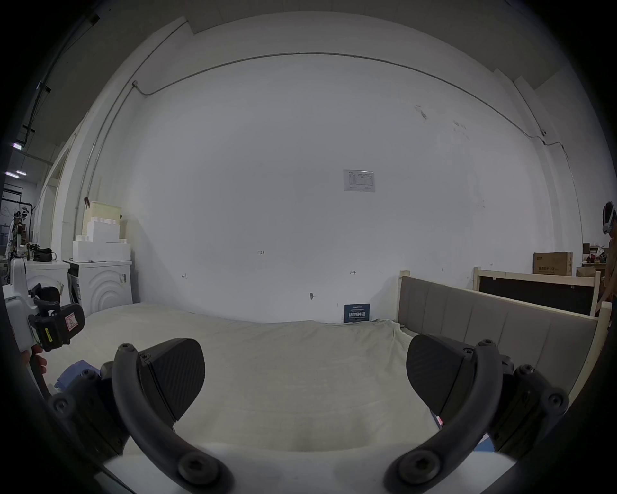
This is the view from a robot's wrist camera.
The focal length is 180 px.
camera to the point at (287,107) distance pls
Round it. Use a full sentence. The point at (287,107) appears at a camera distance of 122 cm.
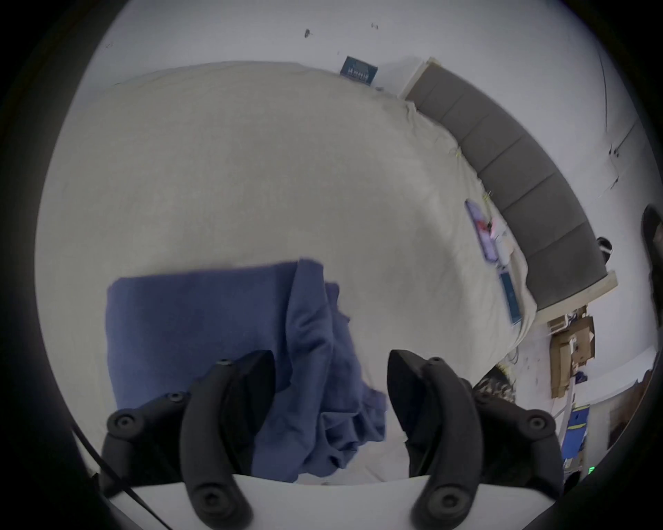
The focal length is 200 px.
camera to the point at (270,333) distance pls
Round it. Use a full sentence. The point at (270,333) appears at a camera distance of 16 cm.
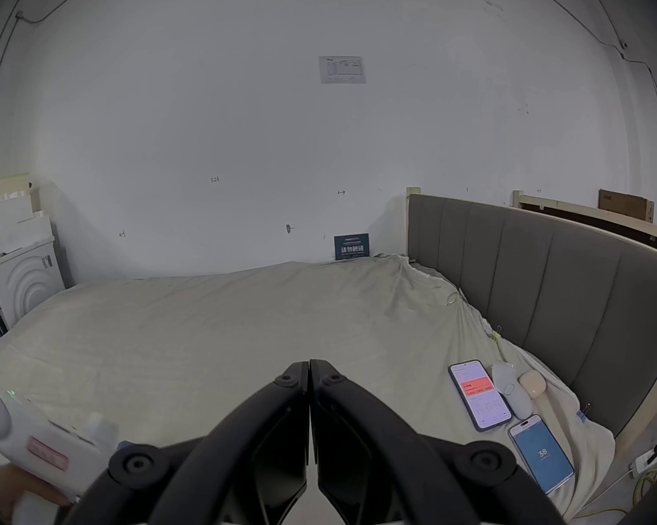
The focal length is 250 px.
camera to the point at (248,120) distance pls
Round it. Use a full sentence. The point at (248,120) appears at a camera distance of 99 cm.
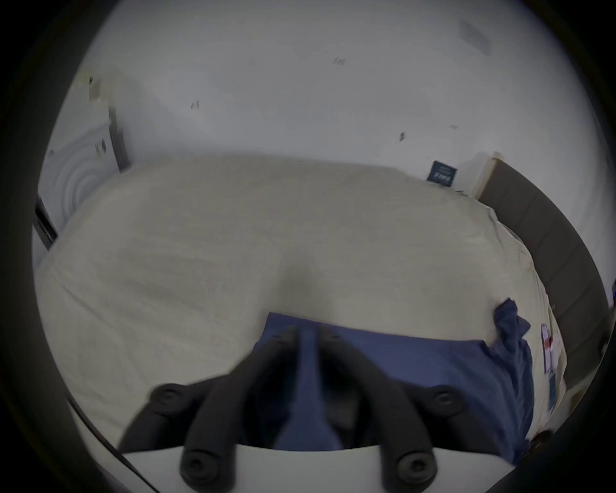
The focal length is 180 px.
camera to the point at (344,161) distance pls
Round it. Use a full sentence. The point at (344,161) appears at a camera distance of 77 cm.
